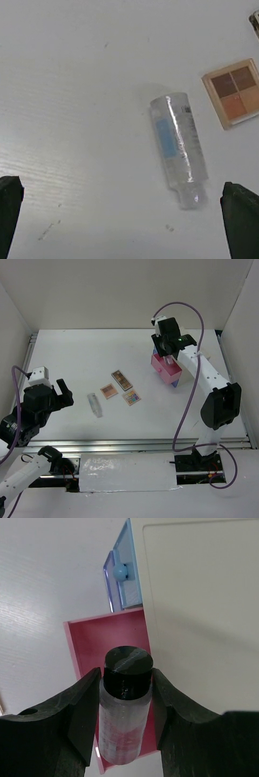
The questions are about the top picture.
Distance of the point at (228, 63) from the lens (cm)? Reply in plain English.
From where the picture was taken, the point at (228, 63) is about 44.7 centimetres away.
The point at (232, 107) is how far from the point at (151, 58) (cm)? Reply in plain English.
The direct distance between the point at (151, 58) and the point at (232, 107) works out to 10.9 centimetres.
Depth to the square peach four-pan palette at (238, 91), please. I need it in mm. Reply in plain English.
The distance from the camera to the square peach four-pan palette at (238, 91) is 435 millimetres.
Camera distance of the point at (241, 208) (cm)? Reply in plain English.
The distance between the lens and the point at (241, 208) is 12.1 centimetres.
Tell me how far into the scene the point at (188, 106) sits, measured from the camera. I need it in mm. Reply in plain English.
The point at (188, 106) sits 389 millimetres from the camera.
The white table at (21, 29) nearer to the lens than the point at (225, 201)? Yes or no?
No.
